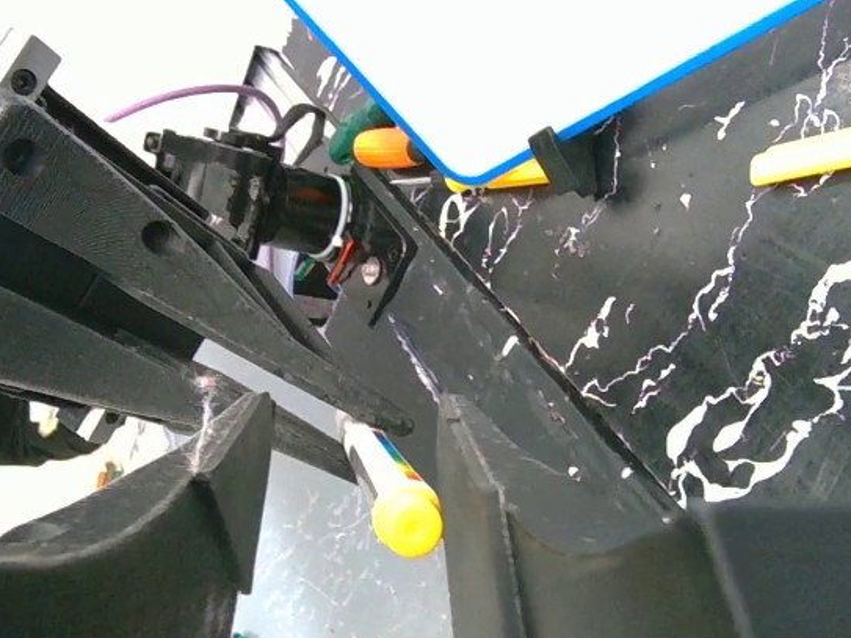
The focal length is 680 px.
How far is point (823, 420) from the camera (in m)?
0.231
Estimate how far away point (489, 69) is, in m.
0.312
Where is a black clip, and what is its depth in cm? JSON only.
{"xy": [577, 160], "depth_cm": 31.7}
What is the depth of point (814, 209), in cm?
24.2
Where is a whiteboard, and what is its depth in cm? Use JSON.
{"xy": [511, 39], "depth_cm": 29.5}
